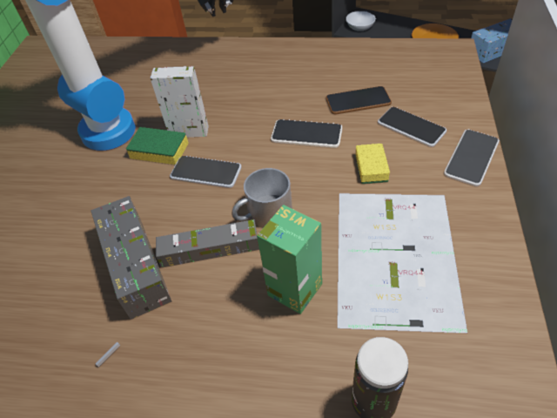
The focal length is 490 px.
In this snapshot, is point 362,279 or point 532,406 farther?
point 362,279

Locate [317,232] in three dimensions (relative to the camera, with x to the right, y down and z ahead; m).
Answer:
(0.058, 0.034, 0.729)

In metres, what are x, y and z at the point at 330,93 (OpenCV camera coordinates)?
(0.129, -0.286, 1.208)

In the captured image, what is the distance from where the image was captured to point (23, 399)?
775 mm

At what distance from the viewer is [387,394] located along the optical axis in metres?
0.608

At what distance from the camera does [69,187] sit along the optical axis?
106.5 cm

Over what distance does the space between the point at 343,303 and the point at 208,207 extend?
0.344 metres

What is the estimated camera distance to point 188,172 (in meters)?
1.055

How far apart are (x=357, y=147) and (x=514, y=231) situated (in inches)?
13.85

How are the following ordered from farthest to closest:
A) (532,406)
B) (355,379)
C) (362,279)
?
(362,279), (532,406), (355,379)

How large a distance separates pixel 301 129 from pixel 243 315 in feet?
1.557

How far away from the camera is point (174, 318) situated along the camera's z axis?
84.3 centimetres

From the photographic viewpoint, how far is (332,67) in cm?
127.8

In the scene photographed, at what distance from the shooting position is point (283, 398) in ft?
2.431

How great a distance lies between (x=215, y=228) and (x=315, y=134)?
34.4cm

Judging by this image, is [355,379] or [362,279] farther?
[362,279]

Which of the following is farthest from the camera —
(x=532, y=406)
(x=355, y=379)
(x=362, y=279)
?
(x=362, y=279)

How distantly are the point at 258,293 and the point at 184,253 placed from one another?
154mm

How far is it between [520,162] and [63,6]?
1052 millimetres

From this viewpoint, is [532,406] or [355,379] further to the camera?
[532,406]

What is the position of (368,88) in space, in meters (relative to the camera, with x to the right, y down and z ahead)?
(0.222, -0.298, 1.197)

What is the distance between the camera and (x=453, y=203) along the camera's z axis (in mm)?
956

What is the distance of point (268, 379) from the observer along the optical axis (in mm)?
762
